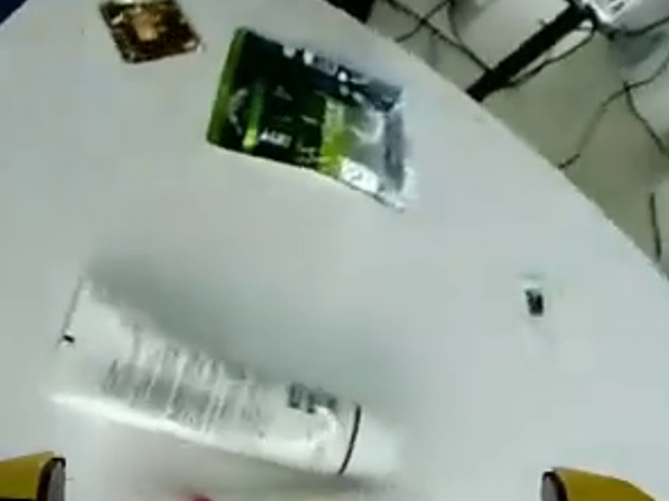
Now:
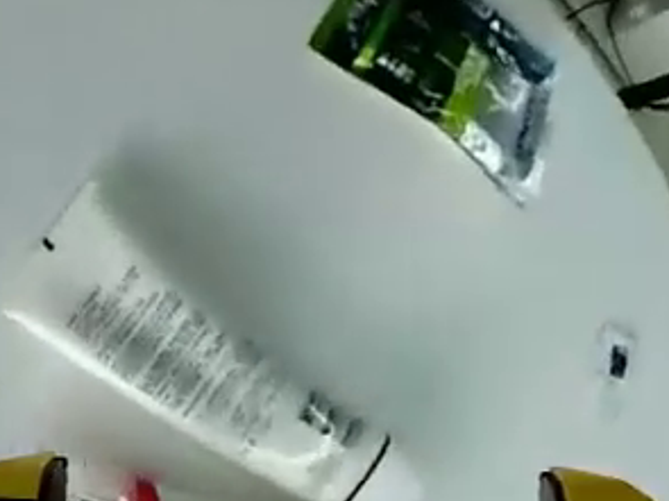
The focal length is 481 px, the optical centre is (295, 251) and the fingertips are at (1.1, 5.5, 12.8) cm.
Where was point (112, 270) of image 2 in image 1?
[122, 343]
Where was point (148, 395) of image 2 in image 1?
[176, 423]
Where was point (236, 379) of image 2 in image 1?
[235, 393]
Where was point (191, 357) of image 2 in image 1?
[198, 386]
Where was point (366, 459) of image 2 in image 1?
[348, 426]
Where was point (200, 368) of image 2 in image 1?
[207, 393]
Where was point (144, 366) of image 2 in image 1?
[166, 404]
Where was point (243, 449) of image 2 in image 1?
[256, 444]
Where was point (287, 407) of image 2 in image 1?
[277, 402]
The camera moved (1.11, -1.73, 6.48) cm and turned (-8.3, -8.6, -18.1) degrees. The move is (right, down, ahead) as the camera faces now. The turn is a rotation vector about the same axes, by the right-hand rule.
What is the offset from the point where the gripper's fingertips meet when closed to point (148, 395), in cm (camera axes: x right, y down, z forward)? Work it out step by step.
In image 1: (176, 423)
Lens distortion: large, but it has little effect on this depth
Without the rotation = (176, 423) rotated by (8.3, 8.6, 18.1) degrees = (219, 314)
Parallax in y = 314 - 395 = -81 px
Pixels from centre = 314 - 251 = 63 px
Depth = (focal length × move down - pixels from centre × move ahead) / parallax = (481 × (-1.73) - 63 × 6.48) / (-81) = (-832.13 - 408.24) / (-81) = -1240.37 / (-81) = 15.3 cm
Right of the camera ≈ -5.0 cm
Down from the camera ≈ 4.9 cm
From the fingertips = (right, down, depth) - fingertips = (-5.0, 4.9, 15.3) - (1.1, 5.5, 12.8) = (-6.1, -0.6, 2.5) cm
Between the fingers? no
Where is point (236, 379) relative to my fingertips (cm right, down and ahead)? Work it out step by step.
In image 1: (235, 393)
Lens distortion: small
Without the rotation = (235, 393) rotated by (8.3, 8.6, 18.1) degrees = (278, 306)
Parallax in y = 306 - 379 = -73 px
Pixels from centre = 306 - 251 = 55 px
Depth = (focal length × move down - pixels from centre × move ahead) / parallax = (481 × (-1.73) - 55 × 6.48) / (-73) = (-832.13 - 356.4) / (-73) = -1188.53 / (-73) = 16.3 cm
Right of the camera ≈ -2.0 cm
Down from the camera ≈ 4.5 cm
From the fingertips = (right, down, depth) - fingertips = (-2.0, 4.5, 16.3) - (1.1, 5.5, 12.8) = (-3.1, -1.0, 3.5) cm
Between the fingers? no
